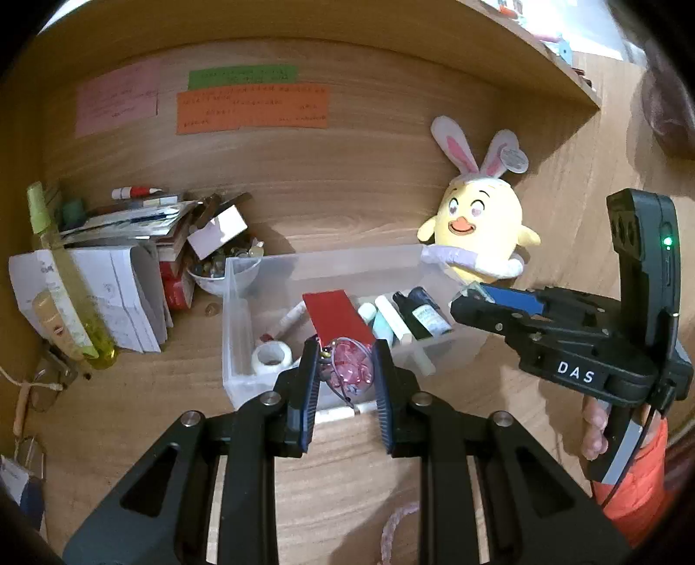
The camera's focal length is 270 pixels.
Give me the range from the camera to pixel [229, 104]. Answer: approx. 266 millimetres
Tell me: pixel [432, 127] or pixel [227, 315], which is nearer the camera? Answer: pixel [227, 315]
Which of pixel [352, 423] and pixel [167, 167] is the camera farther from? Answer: pixel [167, 167]
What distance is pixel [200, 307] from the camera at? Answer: approx. 315 millimetres
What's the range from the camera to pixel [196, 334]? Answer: approx. 278 millimetres
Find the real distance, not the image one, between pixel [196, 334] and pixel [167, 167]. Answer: approx. 227 millimetres
